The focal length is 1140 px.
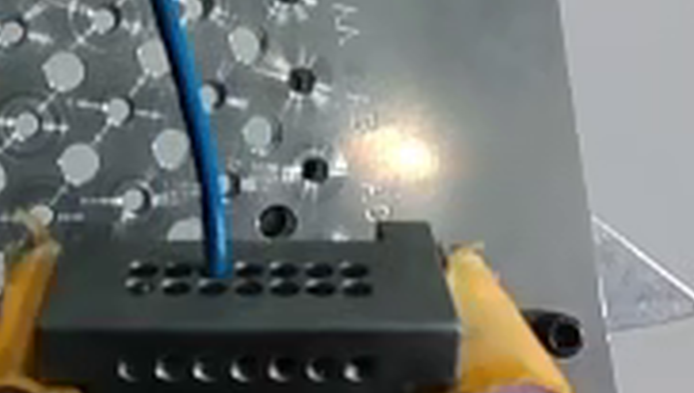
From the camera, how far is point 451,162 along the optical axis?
0.260m

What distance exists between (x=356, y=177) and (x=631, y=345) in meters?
0.086

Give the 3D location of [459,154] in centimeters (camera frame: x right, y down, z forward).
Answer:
(2.5, -0.9, 26.1)

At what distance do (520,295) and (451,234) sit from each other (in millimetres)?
21

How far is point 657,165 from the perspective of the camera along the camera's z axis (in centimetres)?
28.8

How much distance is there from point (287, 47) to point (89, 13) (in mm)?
44

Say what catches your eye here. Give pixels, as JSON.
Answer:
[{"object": "black connector", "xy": [245, 307]}]

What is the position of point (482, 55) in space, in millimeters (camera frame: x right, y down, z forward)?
(30, -32, 261)

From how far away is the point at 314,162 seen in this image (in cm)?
25.3

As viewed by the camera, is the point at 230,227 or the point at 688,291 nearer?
the point at 230,227

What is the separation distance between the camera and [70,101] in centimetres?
23.7

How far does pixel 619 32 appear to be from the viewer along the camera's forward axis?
28.2cm

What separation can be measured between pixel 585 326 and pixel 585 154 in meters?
0.041

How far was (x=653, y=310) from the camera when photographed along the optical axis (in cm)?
29.2

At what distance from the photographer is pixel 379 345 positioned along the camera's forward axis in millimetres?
104

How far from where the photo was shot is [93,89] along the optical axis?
0.781 ft
